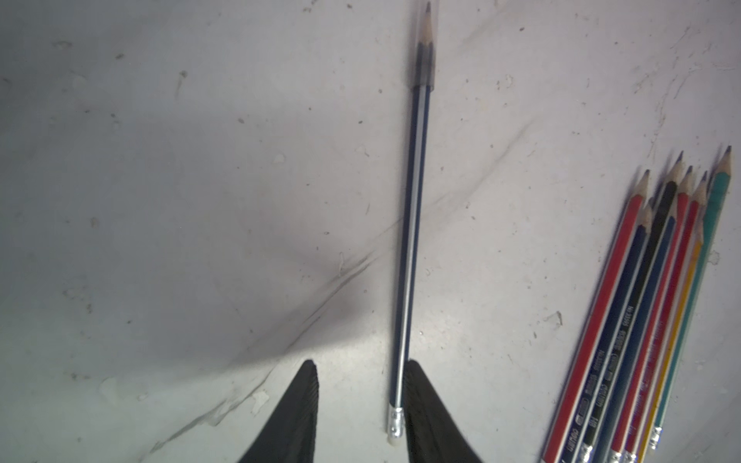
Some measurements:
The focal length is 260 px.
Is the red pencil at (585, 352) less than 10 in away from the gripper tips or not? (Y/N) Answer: Y.
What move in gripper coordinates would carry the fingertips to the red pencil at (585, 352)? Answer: 5.0 in to the right, 1.6 in down, 1.6 in forward.
